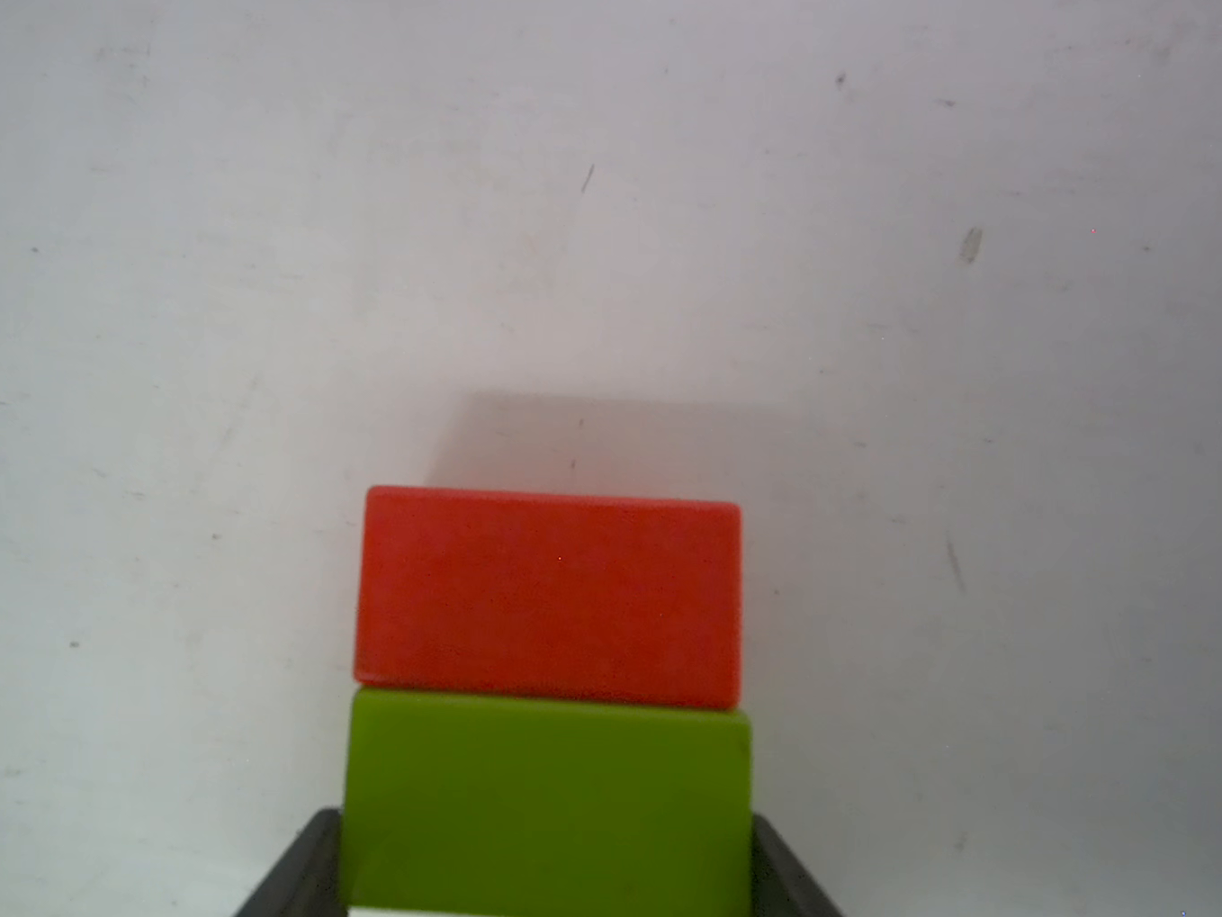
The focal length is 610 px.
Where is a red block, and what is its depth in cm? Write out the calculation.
Location: (550, 597)
Edge pixels: (360, 586), (742, 607)
Apparent size = √((742 − 360)² + (607 − 586)²) = 383 px
Real size ≈ 5.7 cm
Distance = focal length × real size / apparent size = 610 × 5.7 / 383 = 9.1 cm
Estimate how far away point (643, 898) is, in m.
0.084
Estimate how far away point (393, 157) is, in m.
0.132
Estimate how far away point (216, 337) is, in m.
0.128
